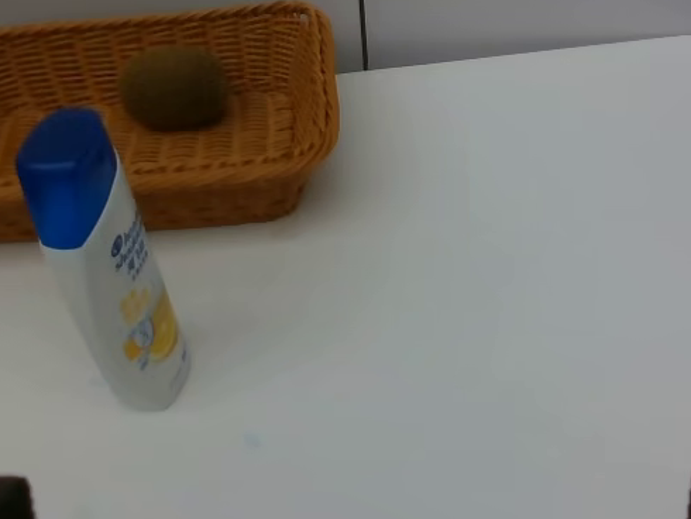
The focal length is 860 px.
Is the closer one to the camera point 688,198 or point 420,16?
point 688,198

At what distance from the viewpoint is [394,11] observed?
70.1 cm

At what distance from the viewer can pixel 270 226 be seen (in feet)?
1.90

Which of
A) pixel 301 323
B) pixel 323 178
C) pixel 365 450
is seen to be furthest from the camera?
pixel 323 178

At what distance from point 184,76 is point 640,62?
356mm

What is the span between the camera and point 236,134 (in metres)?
0.65

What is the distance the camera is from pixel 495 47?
729 mm

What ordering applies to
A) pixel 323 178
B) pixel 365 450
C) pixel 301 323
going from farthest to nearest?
pixel 323 178 → pixel 301 323 → pixel 365 450

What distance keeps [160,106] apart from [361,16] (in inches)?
7.22

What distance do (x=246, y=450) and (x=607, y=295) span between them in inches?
9.05

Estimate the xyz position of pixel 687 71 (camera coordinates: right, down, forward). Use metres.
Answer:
(0.263, -0.145, 0.677)

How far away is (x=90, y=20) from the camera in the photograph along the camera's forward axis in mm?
657

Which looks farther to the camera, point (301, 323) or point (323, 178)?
point (323, 178)

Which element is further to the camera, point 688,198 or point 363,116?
point 363,116

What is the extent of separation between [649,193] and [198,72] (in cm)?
32.6

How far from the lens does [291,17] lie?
0.66 m

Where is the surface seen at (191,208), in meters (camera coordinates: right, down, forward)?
(-0.100, -0.033, 0.557)

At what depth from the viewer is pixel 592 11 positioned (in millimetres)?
708

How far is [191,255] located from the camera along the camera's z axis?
56.4 cm

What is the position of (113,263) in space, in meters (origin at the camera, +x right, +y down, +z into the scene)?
(-0.105, 0.002, 0.390)

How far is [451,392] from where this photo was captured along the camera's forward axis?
46.7cm

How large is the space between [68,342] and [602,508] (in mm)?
316

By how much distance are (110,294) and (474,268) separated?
23.5 cm
